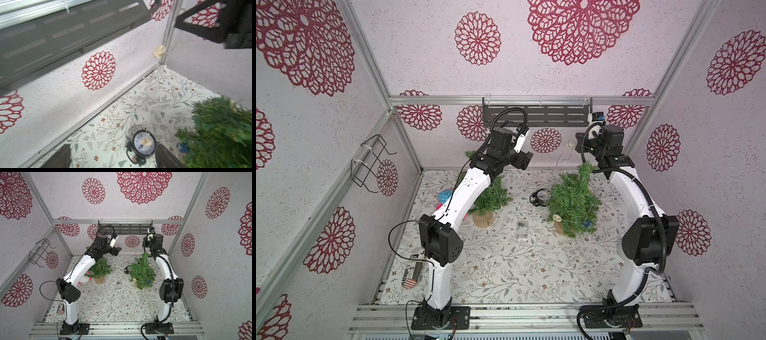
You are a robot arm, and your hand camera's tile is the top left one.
If the hand keeps moving straight where it points, how far until the fingertips are level with the clock near [137, 139]? In centimeters, please. Return JSON.
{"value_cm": 20.0}
Looking at the image, how far left or right of the fingertips is the clock near [137, 139]? In centimeters, please. Return JSON. Positive means left.
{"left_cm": -8.4}
